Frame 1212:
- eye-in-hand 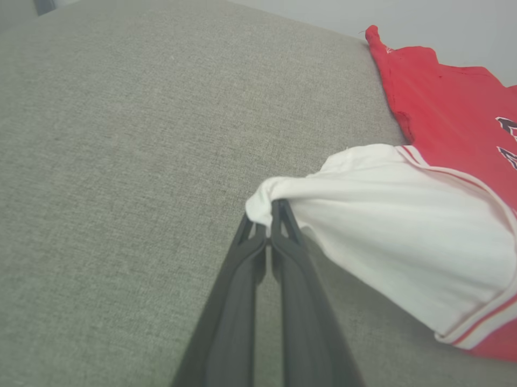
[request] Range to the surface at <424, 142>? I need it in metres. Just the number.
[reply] 0.213
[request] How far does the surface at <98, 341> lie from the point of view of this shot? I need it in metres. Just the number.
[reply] 0.131
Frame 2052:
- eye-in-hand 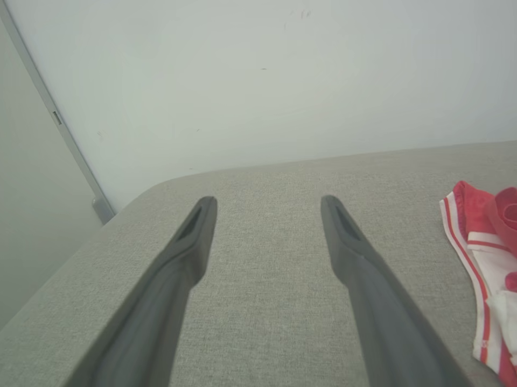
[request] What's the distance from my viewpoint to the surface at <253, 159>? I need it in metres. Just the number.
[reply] 0.731
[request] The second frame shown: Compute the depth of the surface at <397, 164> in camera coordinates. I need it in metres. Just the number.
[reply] 0.399
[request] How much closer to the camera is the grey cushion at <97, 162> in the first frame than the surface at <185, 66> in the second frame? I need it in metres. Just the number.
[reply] 0.465
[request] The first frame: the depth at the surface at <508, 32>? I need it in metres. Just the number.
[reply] 0.475
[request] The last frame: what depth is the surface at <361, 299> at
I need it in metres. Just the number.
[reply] 0.070
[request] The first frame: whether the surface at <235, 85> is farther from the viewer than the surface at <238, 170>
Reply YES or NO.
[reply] YES
